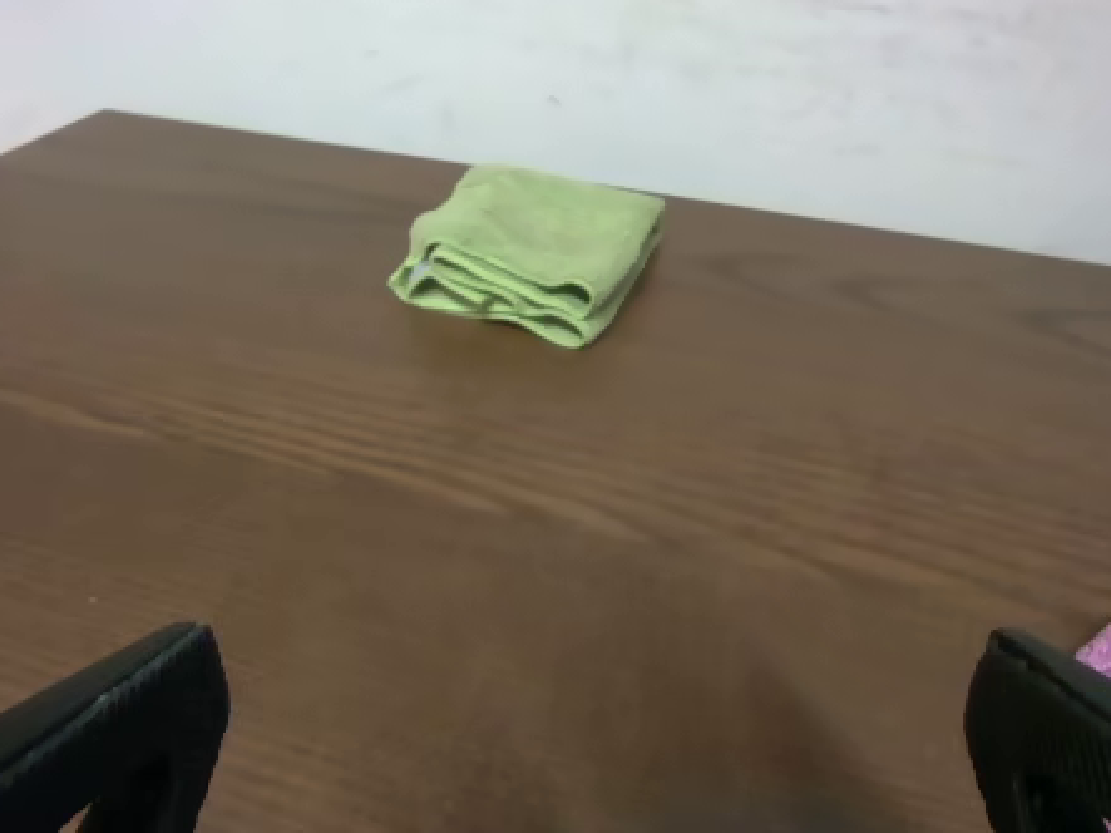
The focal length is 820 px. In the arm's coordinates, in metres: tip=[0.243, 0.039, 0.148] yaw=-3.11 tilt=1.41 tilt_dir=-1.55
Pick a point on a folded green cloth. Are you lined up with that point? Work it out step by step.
Folded green cloth: pixel (530, 249)
Where the gripper would land, going straight down: below the picture
Offset right in the picture ≈ -0.026 m
Offset up in the picture ≈ 0.359 m
Picture right, in the arm's axes = (cos(yaw), sin(yaw)) = (cos(-3.11), sin(-3.11)) = (-1.000, -0.032)
Picture up, in the arm's axes = (-sin(yaw), cos(yaw)) = (0.032, -1.000)
Move = offset right * picture right + offset up * picture up = -0.026 * (-1.000, -0.032) + 0.359 * (0.032, -1.000) = (0.037, -0.358) m
New position = tip + move = (0.243, 0.039) + (0.037, -0.358) = (0.280, -0.319) m
Distance to move = sqrt(0.037^2 + (-0.358)^2) = 0.360 m
Lined up (within 0.02 m)? 0.360 >= 0.02, so no
